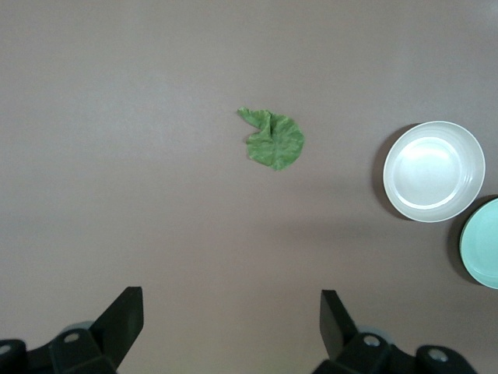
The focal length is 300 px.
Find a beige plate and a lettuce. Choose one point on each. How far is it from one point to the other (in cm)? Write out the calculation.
Beige plate: pixel (433, 171), depth ~ 59.8 cm
Lettuce: pixel (274, 140), depth ~ 59.7 cm
Offset in the image plane ~ 32.5 cm
Depth offset = 59.8 - 59.7 = 0.1 cm
Straight-line distance = sqrt(offset in the image plane**2 + depth offset**2) = sqrt(32.5**2 + 0.1**2) = 32.5 cm
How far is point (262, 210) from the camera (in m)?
0.62
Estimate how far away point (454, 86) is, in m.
0.58
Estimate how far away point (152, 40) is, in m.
0.57
